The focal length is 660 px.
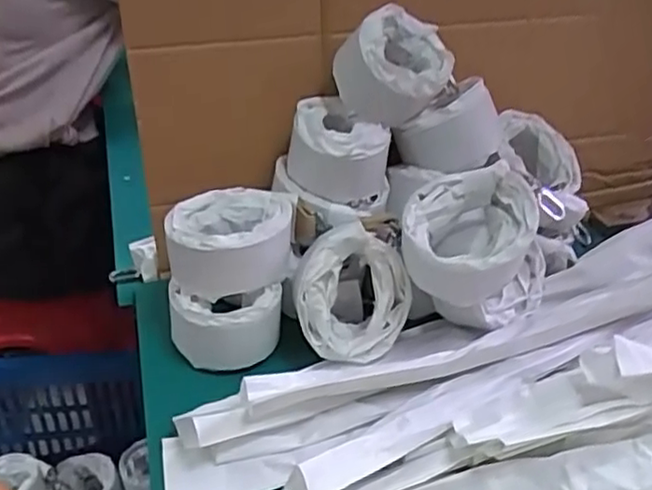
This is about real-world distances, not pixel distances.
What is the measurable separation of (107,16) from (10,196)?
0.265 metres

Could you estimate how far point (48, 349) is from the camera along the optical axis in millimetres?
1020

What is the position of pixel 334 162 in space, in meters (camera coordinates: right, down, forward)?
(0.007, -0.064, 0.513)

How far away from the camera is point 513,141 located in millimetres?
620

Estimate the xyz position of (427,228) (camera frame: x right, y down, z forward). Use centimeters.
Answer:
(7.4, -1.2, 48.5)

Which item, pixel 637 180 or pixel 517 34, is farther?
pixel 637 180

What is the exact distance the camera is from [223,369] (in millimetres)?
513

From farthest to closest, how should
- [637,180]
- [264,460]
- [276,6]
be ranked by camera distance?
[276,6] > [637,180] > [264,460]

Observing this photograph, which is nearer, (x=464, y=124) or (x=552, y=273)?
(x=464, y=124)

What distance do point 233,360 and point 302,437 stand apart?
0.092 meters

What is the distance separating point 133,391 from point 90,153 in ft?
1.174

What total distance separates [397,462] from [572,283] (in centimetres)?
27.3

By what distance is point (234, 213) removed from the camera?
53.5cm

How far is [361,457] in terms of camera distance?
1.276 feet

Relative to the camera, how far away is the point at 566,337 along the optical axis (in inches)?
19.63

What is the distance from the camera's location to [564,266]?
600mm

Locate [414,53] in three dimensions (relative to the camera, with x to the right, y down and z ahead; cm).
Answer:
(7.4, -15.9, 55.2)

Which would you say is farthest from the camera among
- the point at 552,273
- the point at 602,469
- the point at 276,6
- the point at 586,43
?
the point at 276,6

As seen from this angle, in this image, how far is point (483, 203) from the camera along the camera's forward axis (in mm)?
504

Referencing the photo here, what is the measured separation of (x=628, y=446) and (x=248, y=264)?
0.276m

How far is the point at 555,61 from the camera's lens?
0.687 meters

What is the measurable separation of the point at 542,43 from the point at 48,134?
64.7 cm

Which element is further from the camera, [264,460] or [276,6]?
[276,6]
